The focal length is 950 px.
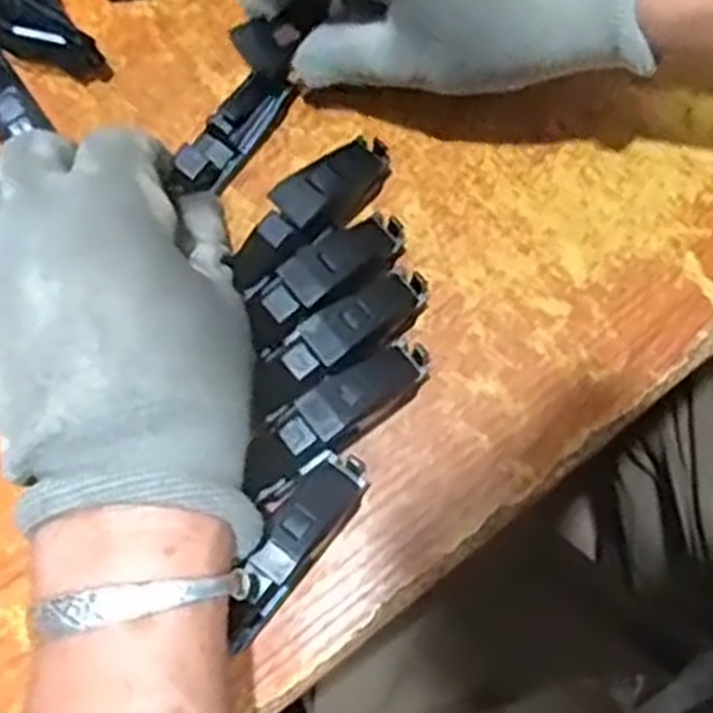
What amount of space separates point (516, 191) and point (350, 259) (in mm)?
70

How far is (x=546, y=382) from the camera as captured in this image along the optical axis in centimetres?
32.8

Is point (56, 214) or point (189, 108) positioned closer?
point (56, 214)

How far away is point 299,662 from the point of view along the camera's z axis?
0.311 metres

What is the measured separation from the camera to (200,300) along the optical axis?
283mm

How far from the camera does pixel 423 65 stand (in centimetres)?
30.5

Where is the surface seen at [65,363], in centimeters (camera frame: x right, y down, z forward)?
(-8.1, 0.2, 27.0)

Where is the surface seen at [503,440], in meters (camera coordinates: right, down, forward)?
(0.051, 0.029, 0.323)

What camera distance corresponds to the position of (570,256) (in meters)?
0.340

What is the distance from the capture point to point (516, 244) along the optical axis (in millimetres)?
343

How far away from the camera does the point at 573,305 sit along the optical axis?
0.335 m

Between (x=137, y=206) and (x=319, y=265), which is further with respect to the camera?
(x=319, y=265)

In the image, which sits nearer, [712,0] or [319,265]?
[712,0]

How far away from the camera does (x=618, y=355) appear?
0.330 meters

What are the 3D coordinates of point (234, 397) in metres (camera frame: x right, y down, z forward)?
(-0.036, 0.012, 0.284)

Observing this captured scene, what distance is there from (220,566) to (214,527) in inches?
0.43

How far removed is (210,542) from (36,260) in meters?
0.093

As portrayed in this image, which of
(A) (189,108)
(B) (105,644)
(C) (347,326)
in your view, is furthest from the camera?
(A) (189,108)

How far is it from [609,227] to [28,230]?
0.646 ft

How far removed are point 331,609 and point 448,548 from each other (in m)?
0.044

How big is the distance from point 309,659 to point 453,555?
59 millimetres

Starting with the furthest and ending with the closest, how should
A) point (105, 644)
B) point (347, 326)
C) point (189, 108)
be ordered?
point (189, 108), point (347, 326), point (105, 644)

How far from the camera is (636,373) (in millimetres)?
327
